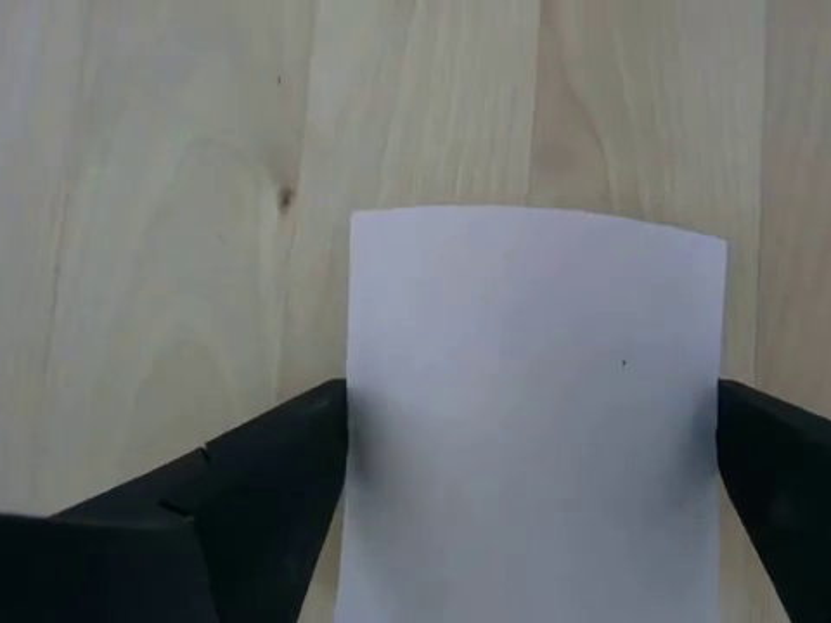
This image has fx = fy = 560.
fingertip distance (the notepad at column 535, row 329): 0.025 meters
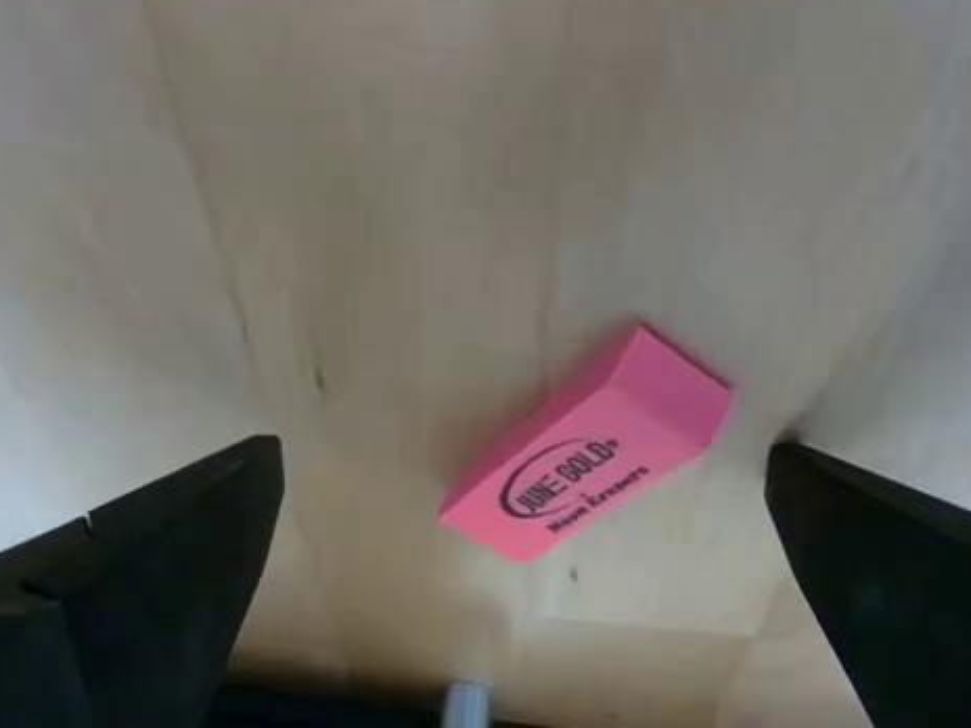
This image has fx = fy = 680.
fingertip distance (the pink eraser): 0.010 meters
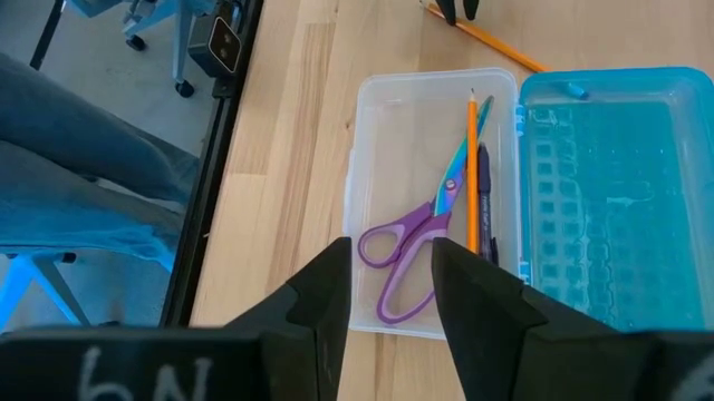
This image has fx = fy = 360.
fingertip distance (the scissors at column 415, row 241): 0.195 meters
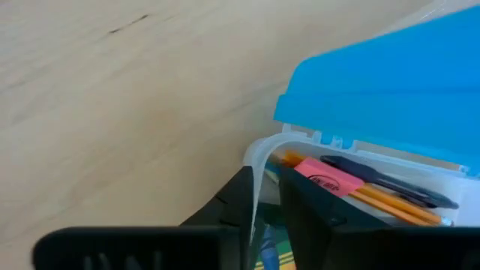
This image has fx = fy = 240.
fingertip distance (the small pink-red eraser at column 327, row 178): 0.052 meters
